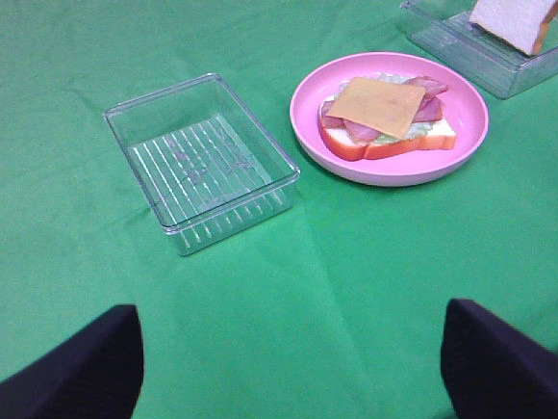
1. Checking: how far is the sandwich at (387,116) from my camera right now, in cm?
50.6 cm
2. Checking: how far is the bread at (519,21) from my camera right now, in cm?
61.3 cm
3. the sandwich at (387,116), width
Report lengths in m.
0.133 m
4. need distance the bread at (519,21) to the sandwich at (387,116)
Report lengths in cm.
26.0 cm
